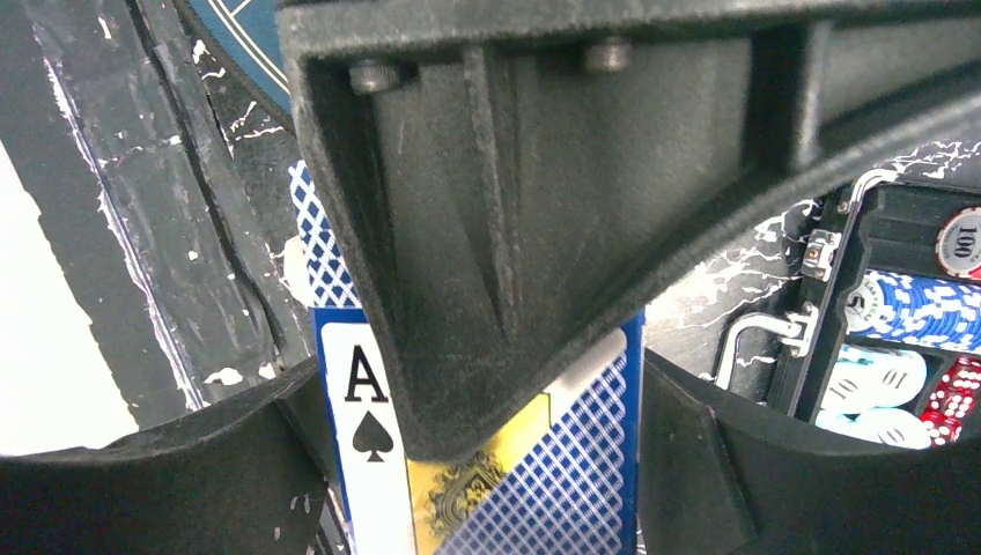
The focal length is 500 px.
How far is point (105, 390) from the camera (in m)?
0.371
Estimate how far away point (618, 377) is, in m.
0.095
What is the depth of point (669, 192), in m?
0.072
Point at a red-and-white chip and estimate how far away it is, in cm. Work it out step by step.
Position in the image: (958, 242)
Endpoints: (957, 212), (957, 276)
Size in the image = 276 − 212 = 64 px
Real size ≈ 3.8 cm
Depth = focal length × real size / size in the image = 500 × 3.8 / 64 = 29.7 cm
